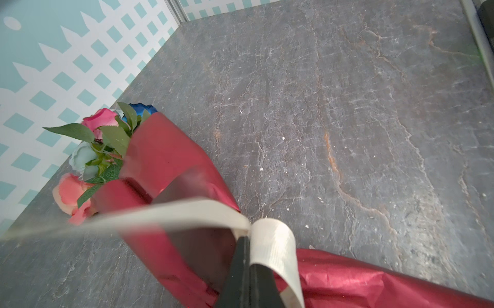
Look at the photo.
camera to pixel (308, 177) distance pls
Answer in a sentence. Pixel (308, 177) lies at roughly 0.208 meters from the camera.
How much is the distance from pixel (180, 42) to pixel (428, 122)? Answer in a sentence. From pixel (180, 42) to pixel (428, 122) it is 0.618 meters.
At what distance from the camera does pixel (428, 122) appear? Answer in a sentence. From the look of it, pixel (428, 122) is 0.197 meters from the camera.
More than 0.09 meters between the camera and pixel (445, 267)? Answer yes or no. Yes
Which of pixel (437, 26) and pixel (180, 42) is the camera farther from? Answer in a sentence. Measured from the camera, the farther of pixel (437, 26) and pixel (180, 42) is pixel (180, 42).
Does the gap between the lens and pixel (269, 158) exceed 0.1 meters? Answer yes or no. Yes
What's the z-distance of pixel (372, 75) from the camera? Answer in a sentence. Along the camera's viewing axis, pixel (372, 75) is 0.254 meters out.
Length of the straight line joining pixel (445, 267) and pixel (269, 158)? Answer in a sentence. In the real scene, pixel (445, 267) and pixel (269, 158) are separated by 0.180 meters, point to point.
